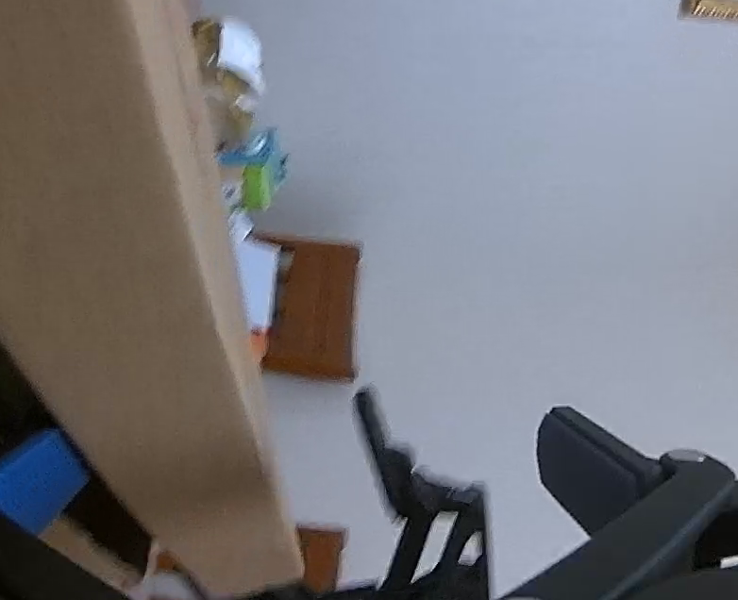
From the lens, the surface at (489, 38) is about 1.30 metres away.
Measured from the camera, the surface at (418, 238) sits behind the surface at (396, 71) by 0.33 metres.
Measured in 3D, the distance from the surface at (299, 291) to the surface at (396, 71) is 0.50 metres.
